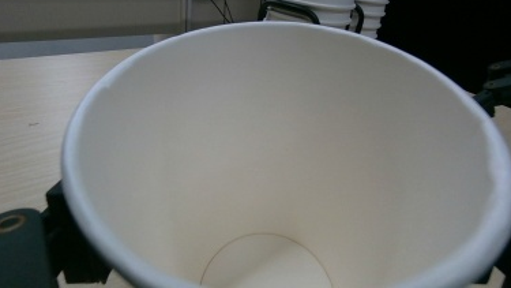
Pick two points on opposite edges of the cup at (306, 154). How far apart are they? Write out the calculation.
Actual span ~ 10.0 cm
Edges: (63, 154), (508, 154)
Span in the image = 508 - 63 = 445 px
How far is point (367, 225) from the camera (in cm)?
11.4
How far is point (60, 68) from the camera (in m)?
0.413
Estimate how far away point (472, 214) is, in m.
0.063
